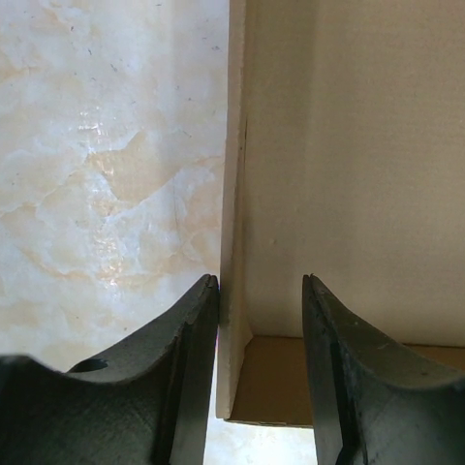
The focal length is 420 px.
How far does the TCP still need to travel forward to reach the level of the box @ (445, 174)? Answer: 5.4 centimetres
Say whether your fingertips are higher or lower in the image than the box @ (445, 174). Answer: lower
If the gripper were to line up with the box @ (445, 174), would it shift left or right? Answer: right
